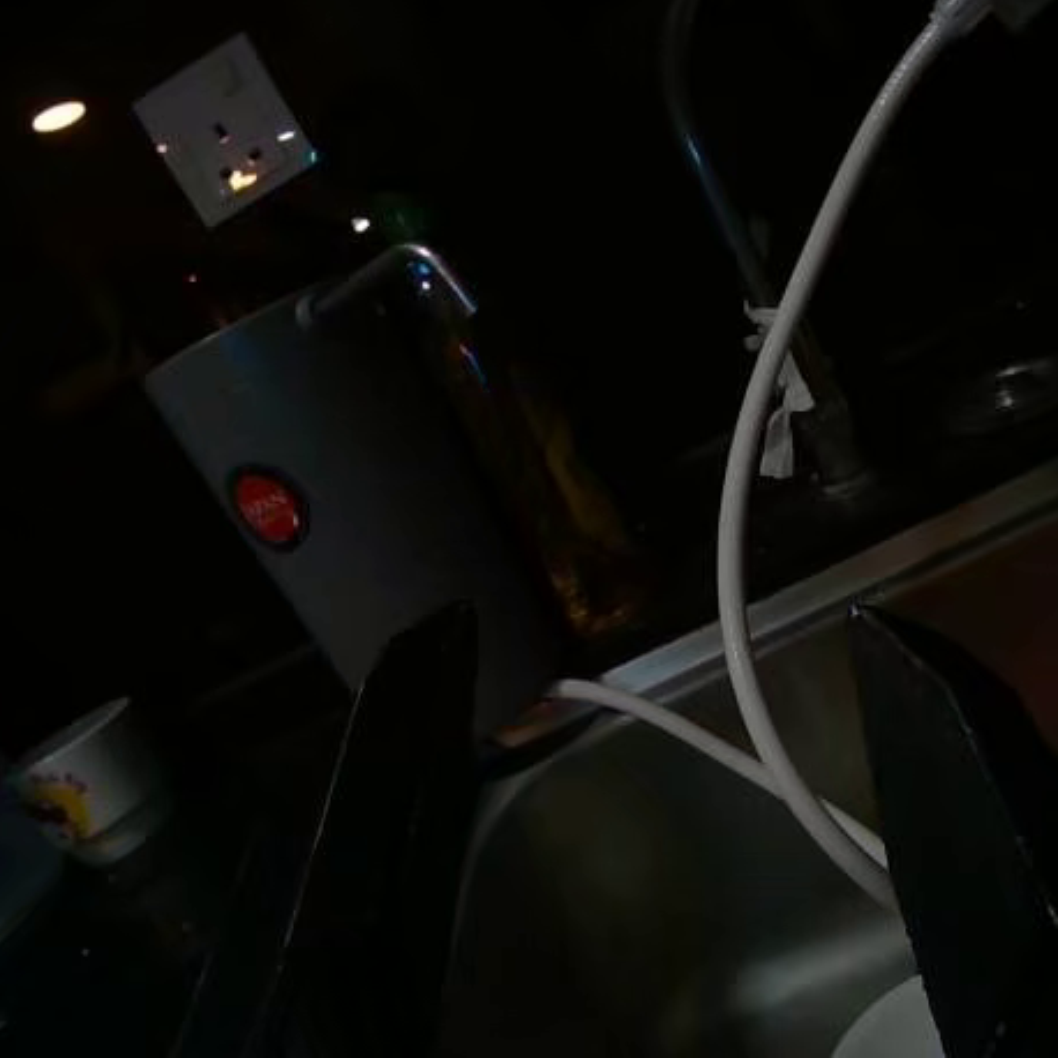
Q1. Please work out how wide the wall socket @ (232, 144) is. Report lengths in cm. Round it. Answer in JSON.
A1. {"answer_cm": 8}

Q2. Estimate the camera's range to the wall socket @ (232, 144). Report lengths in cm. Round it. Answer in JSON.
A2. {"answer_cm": 54}

